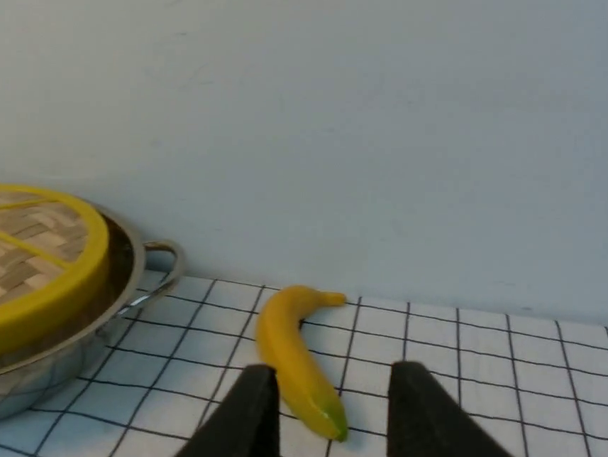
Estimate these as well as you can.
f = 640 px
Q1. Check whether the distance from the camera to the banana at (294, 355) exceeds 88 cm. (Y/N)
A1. N

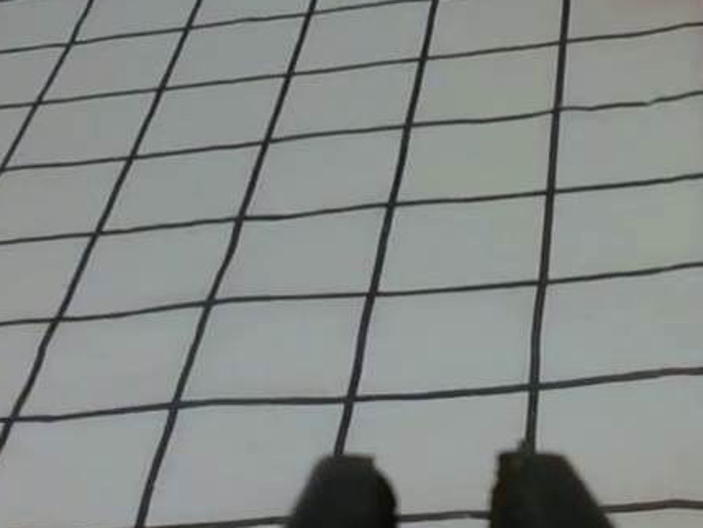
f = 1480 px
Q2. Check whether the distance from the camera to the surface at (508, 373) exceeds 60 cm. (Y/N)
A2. N

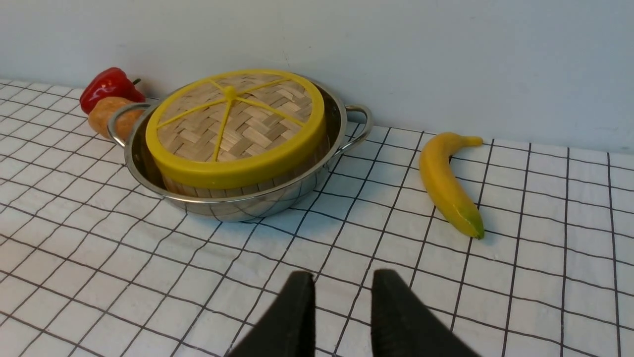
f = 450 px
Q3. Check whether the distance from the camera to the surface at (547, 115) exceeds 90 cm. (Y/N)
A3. N

